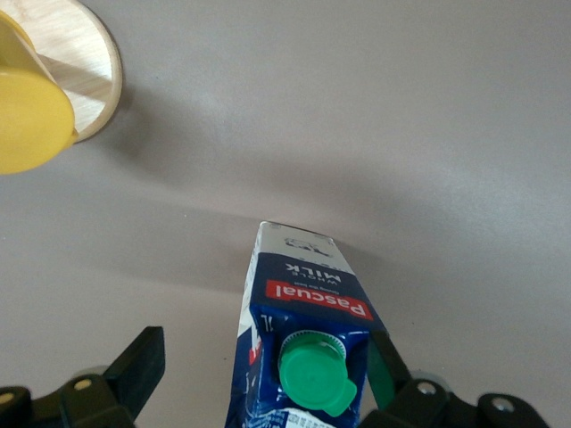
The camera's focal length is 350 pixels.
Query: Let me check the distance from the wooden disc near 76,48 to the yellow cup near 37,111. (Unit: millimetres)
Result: 157 mm
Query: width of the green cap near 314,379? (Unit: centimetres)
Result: 3 cm
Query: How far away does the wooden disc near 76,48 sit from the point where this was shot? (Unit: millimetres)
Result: 302 mm
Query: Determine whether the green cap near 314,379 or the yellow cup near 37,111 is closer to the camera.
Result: The green cap
